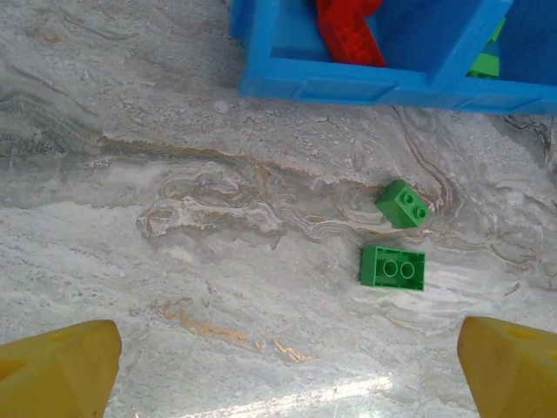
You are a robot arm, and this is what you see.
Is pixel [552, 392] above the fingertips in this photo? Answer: nope
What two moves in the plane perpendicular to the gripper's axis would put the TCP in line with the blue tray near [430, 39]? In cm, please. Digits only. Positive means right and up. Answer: [10.6, 7.7]
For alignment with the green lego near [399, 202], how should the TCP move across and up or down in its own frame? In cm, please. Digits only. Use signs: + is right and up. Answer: [8.9, -4.0]
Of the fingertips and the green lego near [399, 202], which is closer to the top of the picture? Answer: the green lego near [399, 202]
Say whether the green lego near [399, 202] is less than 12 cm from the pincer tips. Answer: nope
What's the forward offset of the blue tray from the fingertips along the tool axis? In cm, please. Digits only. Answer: 21.3
